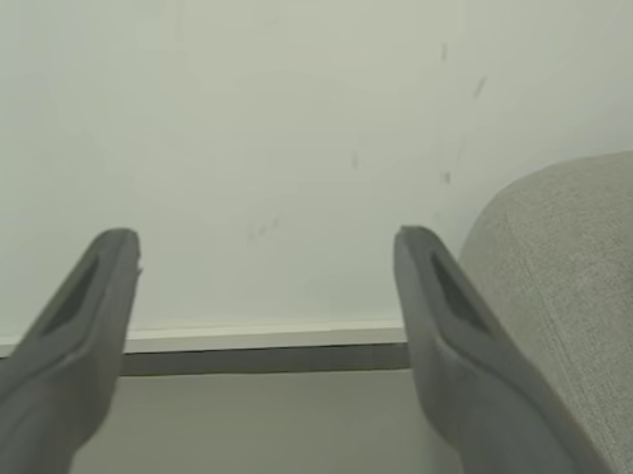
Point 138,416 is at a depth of 77 cm.
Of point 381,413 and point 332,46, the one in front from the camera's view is point 332,46.
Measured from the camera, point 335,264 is 72 cm away.
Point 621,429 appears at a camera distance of 30 cm.
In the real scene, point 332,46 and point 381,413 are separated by 41 cm, point to point.
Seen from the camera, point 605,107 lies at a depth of 61 cm.
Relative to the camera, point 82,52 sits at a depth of 62 cm.
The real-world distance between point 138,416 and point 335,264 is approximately 31 cm.
